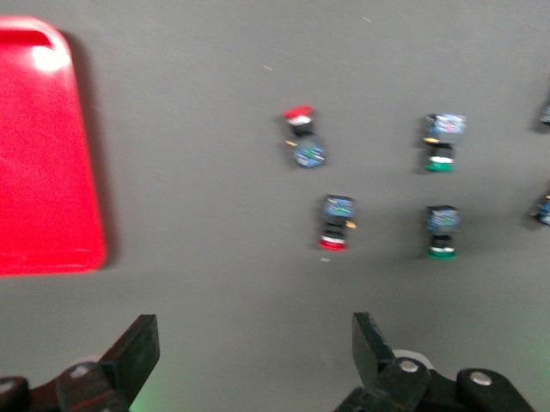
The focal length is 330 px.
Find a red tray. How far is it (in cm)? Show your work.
Pixel: (50, 222)
Opposite edges: (52, 27), (52, 273)
Span in the image = 273 − 27 = 246 px
True span ≈ 33.0 cm
Depth = focal length × true span ÷ span in the image = 330 × 33.0 ÷ 246 = 44.3 cm
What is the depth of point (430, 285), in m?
0.53
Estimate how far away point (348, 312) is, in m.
0.54
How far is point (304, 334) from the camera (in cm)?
55.0
